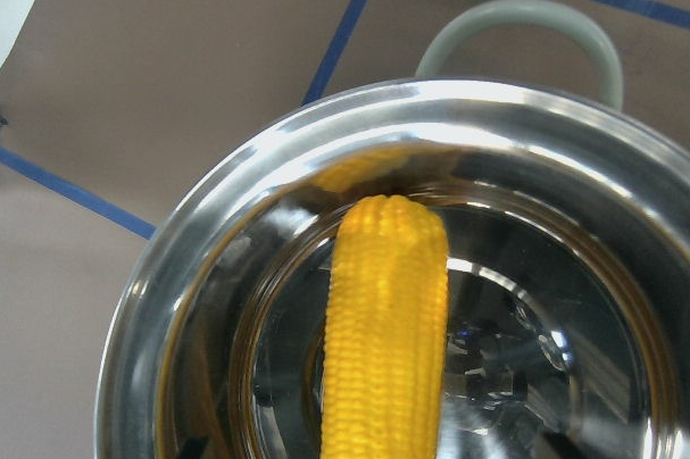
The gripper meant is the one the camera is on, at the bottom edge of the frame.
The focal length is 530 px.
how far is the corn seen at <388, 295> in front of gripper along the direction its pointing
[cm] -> 5.8
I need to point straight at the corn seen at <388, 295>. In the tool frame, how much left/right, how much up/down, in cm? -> 1.2 to the right, then 3.6 up
